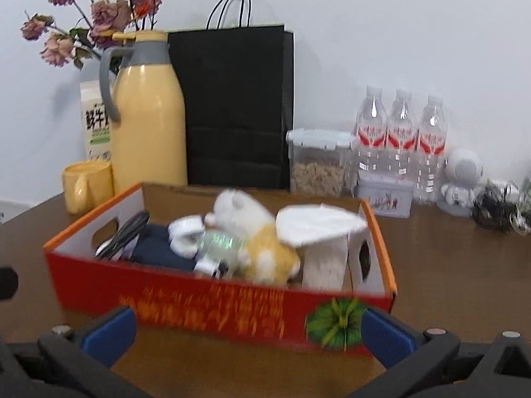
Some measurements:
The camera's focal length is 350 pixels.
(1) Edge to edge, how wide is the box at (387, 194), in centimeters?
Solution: 7.1cm.
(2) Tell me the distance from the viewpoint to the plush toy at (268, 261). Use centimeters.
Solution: 32.0cm.
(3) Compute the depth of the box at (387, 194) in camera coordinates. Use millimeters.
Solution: 584mm.
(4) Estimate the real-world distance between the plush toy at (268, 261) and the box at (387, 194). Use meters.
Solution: 0.360m.
